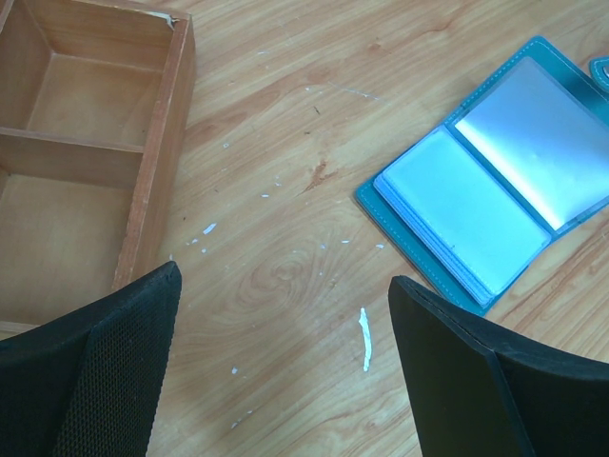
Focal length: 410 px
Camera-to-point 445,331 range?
10 cm
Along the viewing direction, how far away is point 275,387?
21 cm
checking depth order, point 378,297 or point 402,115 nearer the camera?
Point 378,297
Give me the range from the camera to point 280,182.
25 cm
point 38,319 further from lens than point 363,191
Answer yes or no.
No
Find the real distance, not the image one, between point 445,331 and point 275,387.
14 cm
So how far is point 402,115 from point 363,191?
7 cm
